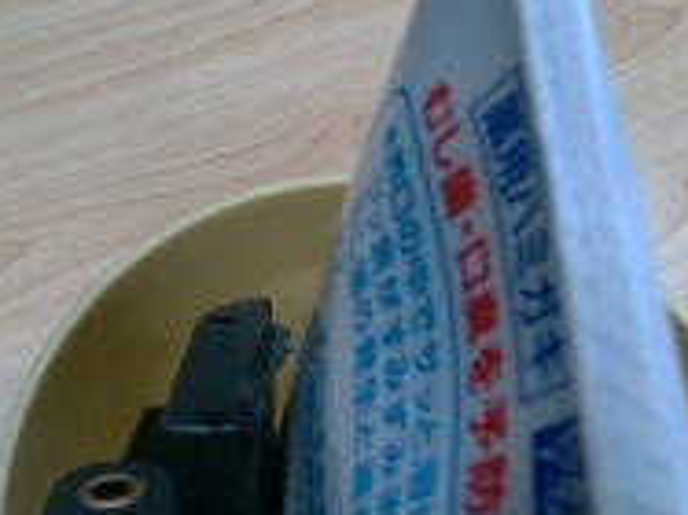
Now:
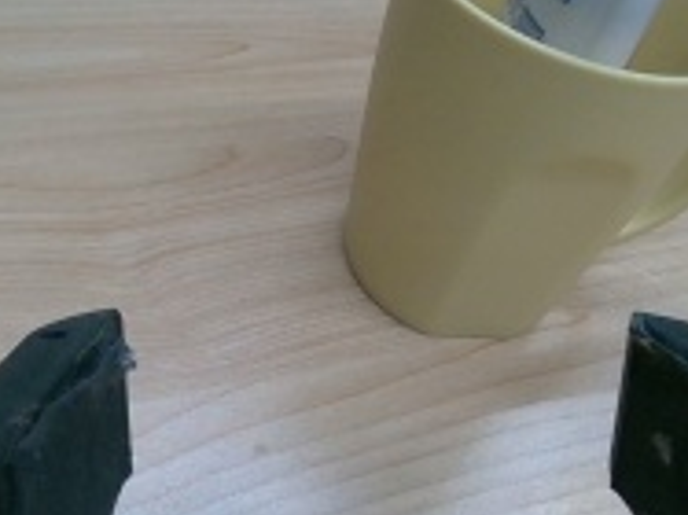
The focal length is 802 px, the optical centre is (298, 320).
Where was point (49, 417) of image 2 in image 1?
on the gripper
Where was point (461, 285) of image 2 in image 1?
out of view
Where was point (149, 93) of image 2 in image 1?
out of view
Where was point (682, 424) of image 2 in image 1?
on the gripper
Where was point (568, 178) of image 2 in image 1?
out of view
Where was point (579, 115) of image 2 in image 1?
out of view
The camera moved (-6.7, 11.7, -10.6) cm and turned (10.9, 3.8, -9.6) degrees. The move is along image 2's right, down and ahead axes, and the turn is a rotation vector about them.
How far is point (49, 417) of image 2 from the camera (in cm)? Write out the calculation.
In image 1: it moves with the camera, so can't triangulate
Estimated depth: about 7.6 cm
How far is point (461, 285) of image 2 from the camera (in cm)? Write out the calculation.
In image 1: out of view, so can't triangulate
Estimated depth: about 22.4 cm
